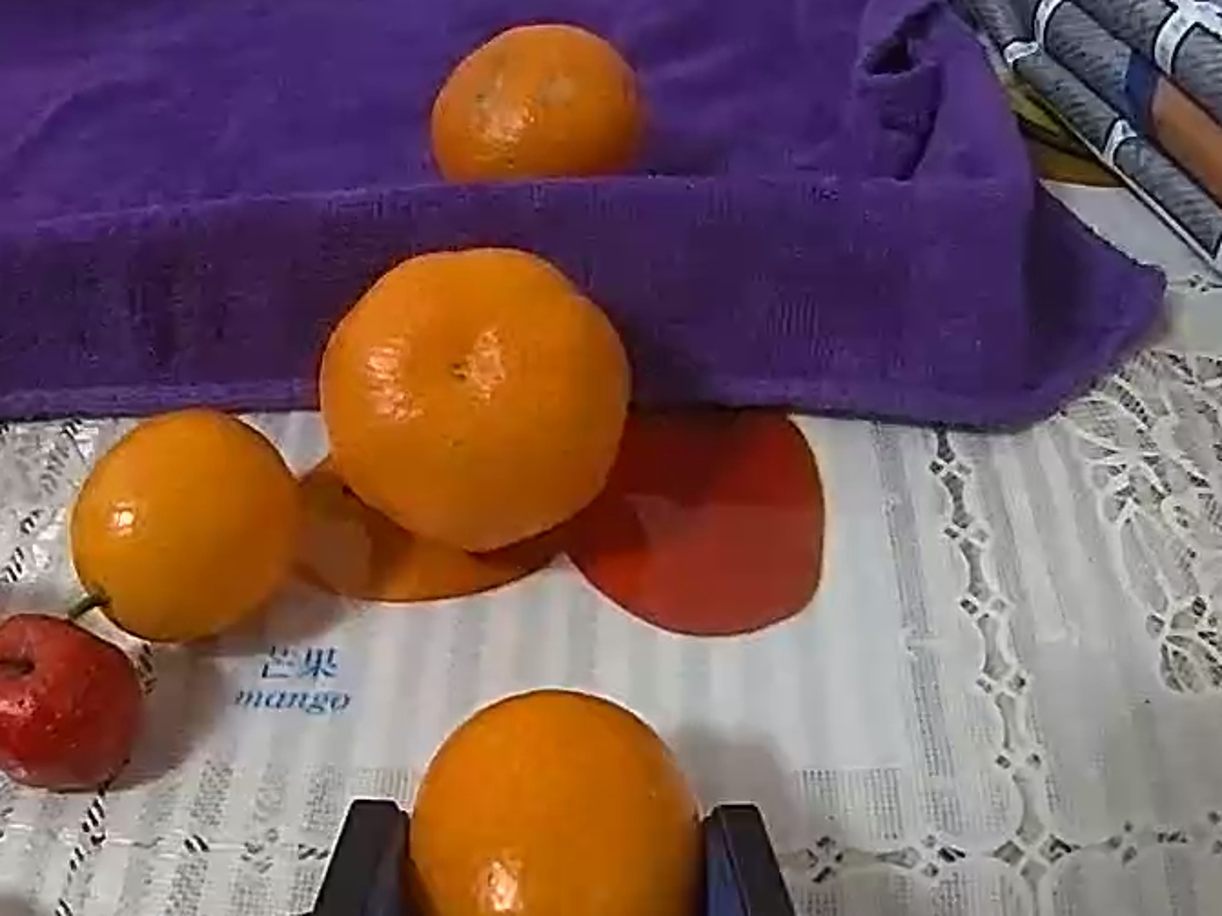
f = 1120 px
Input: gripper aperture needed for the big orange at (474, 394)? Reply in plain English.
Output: Width-wise, the big orange at (474, 394) comes in at 4 cm.
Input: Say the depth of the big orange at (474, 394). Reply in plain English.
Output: The range from the camera to the big orange at (474, 394) is 14 cm.
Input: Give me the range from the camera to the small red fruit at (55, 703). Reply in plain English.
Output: The depth of the small red fruit at (55, 703) is 13 cm.
